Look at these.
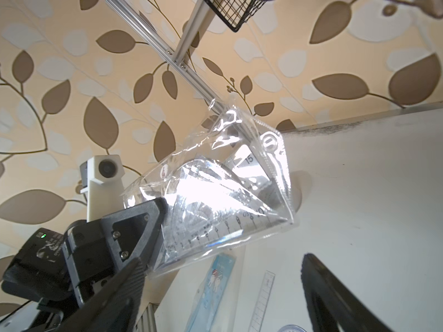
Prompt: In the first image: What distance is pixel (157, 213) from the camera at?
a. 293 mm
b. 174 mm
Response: b

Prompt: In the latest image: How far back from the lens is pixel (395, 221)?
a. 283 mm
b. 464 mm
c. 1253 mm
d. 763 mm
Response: a

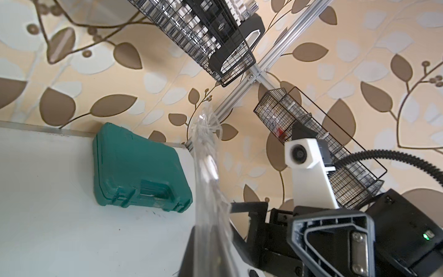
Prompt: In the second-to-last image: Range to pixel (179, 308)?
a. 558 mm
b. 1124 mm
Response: a

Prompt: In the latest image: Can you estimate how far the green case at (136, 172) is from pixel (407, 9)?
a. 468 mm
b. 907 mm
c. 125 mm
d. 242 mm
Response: b

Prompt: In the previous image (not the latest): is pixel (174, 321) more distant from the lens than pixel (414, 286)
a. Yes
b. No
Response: a

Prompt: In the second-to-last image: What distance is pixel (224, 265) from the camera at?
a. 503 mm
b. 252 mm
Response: a

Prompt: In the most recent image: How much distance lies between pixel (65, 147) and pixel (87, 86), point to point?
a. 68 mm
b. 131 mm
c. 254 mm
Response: b

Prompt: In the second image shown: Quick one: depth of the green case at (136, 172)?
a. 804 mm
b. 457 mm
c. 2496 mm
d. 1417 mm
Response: b

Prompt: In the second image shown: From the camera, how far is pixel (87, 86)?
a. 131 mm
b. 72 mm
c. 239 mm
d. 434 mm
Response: d

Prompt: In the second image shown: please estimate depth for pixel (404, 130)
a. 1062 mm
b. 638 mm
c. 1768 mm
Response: b

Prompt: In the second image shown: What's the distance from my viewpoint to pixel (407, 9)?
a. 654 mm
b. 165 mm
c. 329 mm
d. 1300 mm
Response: a

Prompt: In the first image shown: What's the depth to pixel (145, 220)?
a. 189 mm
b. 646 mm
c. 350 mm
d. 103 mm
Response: a

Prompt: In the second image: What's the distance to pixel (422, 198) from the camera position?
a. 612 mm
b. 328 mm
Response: a

